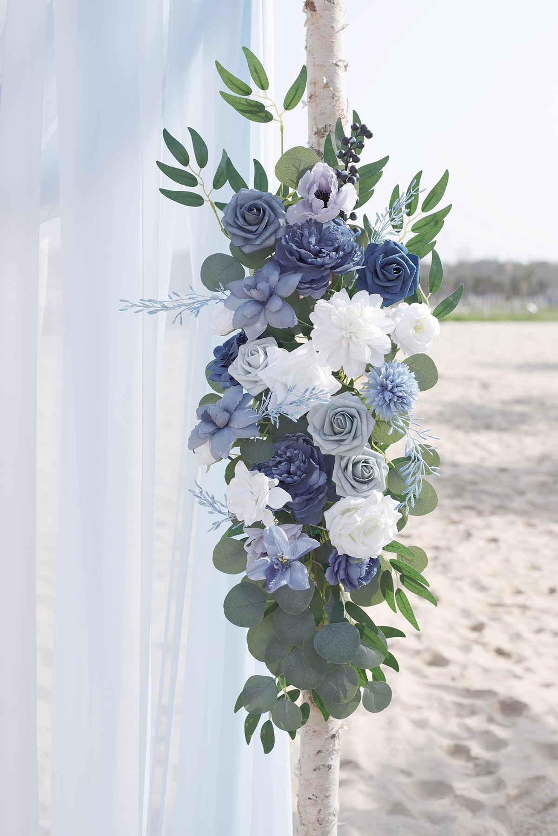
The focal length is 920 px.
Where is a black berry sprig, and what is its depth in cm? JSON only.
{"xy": [351, 156], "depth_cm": 106.8}
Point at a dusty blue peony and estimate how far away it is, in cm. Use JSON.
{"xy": [317, 253], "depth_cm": 102.3}
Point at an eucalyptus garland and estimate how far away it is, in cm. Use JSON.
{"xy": [312, 409], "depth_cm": 102.8}
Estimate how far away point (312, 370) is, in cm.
99.3
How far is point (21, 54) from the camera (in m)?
1.164
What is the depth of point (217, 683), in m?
1.353
